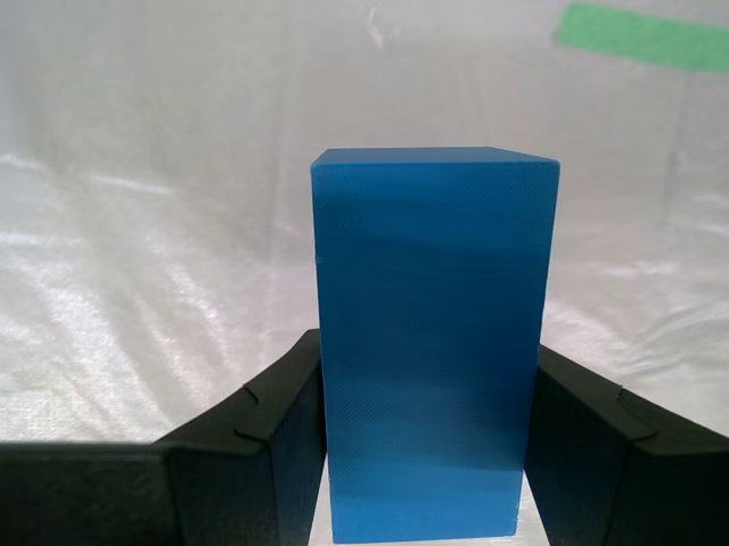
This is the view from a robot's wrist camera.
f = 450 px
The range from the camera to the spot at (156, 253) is 184 millimeters.
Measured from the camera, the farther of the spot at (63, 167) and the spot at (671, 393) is the spot at (671, 393).
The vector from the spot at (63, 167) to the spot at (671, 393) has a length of 294 millimeters.
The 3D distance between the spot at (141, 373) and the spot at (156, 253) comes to 53 millimeters.
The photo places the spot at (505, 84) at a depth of 189 millimeters.
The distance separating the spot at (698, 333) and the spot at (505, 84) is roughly 153 millimeters.
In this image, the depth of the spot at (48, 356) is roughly 185 millimeters.
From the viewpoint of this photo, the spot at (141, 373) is 190 millimeters away.
